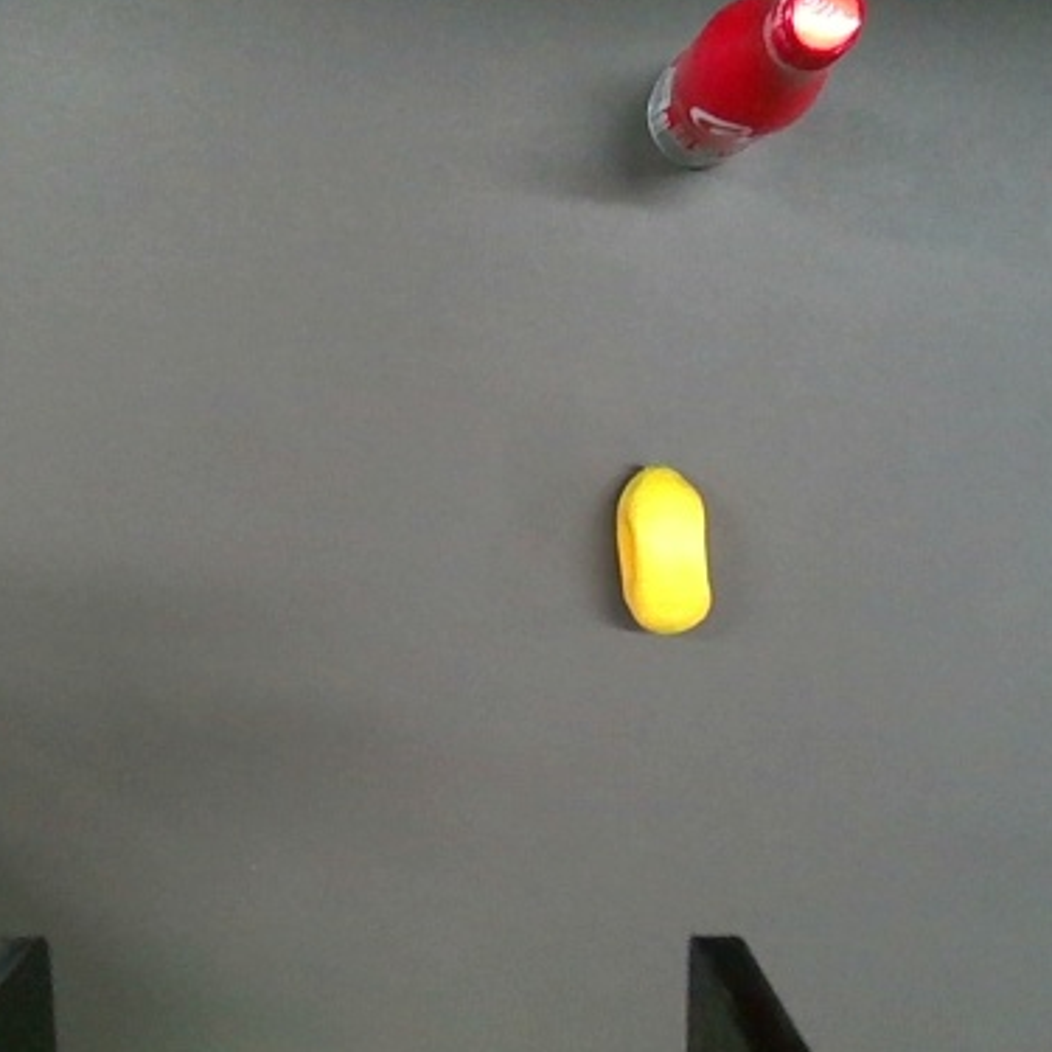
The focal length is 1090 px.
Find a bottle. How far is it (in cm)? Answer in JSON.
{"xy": [753, 74], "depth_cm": 38.3}
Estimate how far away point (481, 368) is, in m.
0.550
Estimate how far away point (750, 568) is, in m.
0.573
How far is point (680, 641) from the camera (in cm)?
58.3
